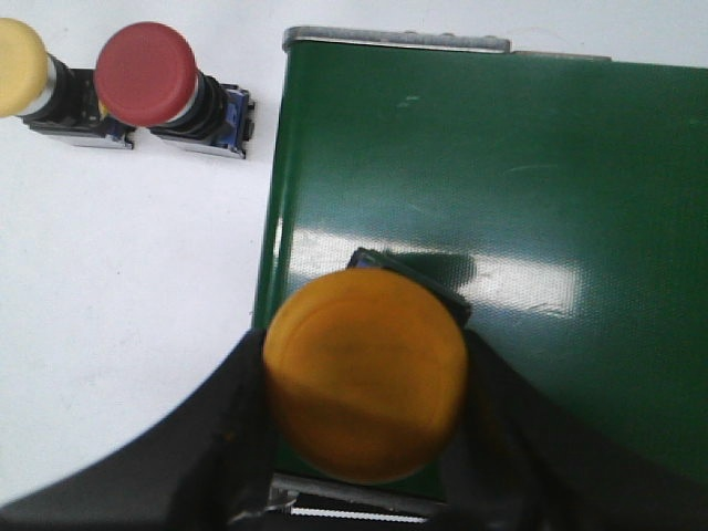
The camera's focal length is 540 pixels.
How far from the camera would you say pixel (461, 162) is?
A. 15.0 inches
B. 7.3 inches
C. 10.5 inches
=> B
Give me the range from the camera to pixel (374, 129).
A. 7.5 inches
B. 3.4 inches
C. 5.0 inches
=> A
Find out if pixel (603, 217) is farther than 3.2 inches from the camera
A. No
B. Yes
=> B
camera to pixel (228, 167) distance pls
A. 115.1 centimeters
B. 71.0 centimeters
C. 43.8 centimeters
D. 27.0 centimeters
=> D
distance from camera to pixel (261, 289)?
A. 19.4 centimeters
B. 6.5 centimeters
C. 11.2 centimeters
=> A
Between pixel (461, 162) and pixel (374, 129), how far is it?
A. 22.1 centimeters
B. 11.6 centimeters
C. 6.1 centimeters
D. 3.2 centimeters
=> D
